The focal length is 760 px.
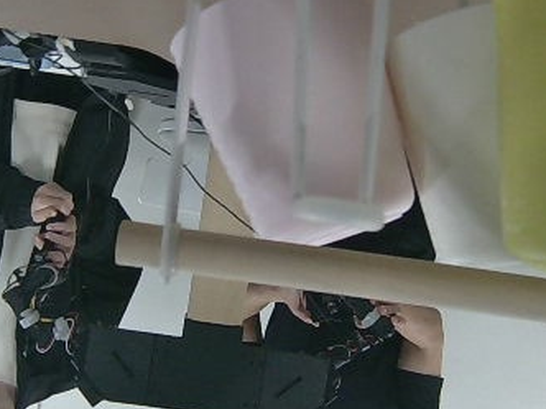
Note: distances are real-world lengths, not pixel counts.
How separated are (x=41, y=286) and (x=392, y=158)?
1147 mm

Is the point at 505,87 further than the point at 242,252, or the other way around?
the point at 242,252

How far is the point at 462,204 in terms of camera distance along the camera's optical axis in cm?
25.2

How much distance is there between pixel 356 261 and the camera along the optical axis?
222 mm

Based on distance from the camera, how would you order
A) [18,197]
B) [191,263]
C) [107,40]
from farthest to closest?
[18,197] > [107,40] > [191,263]

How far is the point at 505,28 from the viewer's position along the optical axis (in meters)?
0.18

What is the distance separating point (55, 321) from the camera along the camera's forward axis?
51.03 inches

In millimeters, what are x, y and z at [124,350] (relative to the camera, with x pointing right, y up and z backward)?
(-245, -241, -1254)

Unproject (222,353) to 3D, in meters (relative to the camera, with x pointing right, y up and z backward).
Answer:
(-0.083, -0.249, -1.267)

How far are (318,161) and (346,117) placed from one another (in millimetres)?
17

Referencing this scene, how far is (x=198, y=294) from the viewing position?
127.7 centimetres

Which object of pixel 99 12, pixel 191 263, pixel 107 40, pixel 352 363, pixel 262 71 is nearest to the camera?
pixel 191 263

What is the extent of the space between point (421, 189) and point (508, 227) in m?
0.08

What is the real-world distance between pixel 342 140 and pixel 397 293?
5.5 centimetres

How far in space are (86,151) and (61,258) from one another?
253mm

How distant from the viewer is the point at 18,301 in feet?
4.21

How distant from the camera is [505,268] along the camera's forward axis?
0.25 m

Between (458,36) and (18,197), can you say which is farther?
(18,197)

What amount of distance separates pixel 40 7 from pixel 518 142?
0.49 meters

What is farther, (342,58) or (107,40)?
(107,40)

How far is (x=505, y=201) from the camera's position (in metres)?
0.19

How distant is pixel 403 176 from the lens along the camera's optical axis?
0.863 ft

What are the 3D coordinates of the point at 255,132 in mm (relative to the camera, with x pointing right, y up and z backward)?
(-6, 24, -251)
